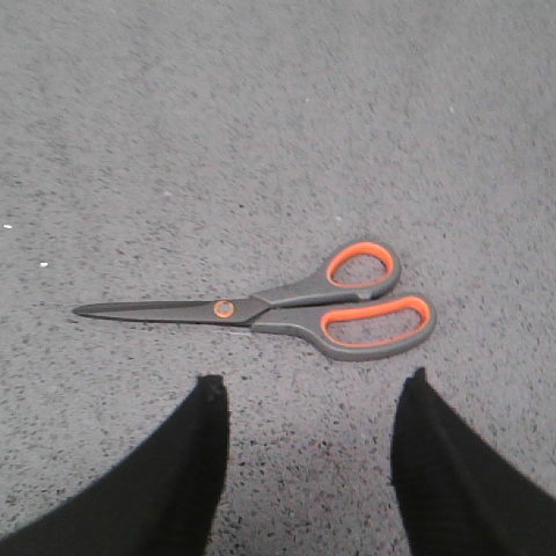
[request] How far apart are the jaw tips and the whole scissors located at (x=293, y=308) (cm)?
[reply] Distance is 21.0 centimetres.
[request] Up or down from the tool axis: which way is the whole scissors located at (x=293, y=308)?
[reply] It's down in the gripper's frame.
